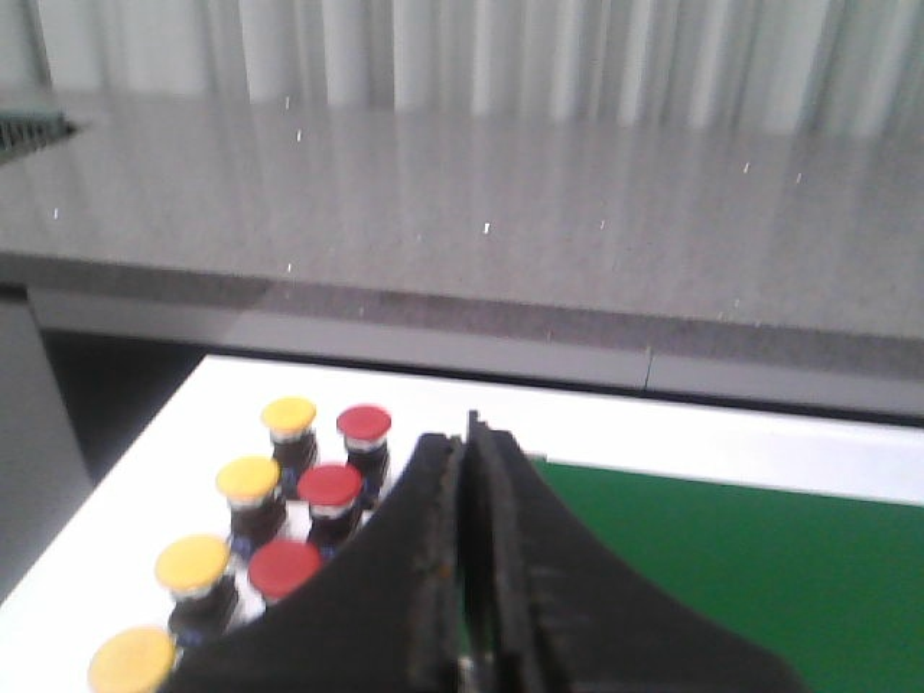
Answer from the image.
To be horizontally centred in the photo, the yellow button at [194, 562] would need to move right.
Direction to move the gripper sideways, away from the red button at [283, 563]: right.
